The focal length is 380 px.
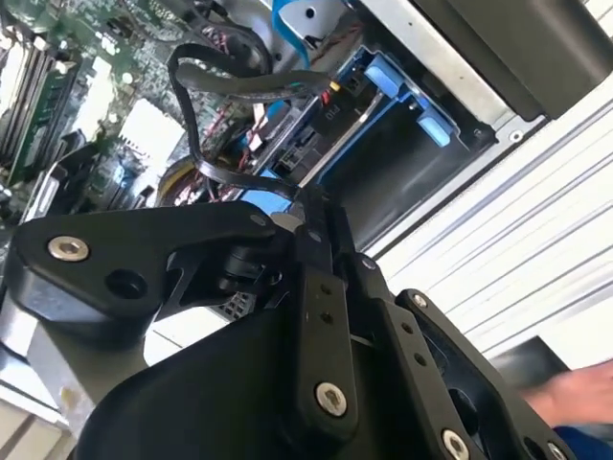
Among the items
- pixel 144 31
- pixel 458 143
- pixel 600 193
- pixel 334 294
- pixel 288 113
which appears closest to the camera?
pixel 334 294

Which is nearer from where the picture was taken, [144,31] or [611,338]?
[144,31]

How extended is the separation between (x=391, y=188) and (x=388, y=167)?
1.3 centimetres

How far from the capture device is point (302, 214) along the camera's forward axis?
138 millimetres

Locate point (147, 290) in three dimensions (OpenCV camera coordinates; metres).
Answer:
(-0.030, 0.012, 0.072)

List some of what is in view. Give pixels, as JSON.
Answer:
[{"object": "dark cable", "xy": [235, 176]}]

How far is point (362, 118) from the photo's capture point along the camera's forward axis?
0.18 metres

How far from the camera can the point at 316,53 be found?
0.21 metres

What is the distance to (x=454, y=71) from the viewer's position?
144 mm

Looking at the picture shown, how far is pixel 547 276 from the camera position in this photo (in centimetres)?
38.0

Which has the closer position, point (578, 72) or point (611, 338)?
point (578, 72)

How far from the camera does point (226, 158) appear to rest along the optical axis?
288 millimetres

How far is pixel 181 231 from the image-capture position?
91mm

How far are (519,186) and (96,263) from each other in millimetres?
356

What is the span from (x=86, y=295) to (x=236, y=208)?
2.07 inches

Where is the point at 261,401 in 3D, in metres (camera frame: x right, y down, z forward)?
(-0.008, 0.031, 0.068)

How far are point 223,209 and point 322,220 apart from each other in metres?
0.04

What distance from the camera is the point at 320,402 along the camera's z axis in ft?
0.21
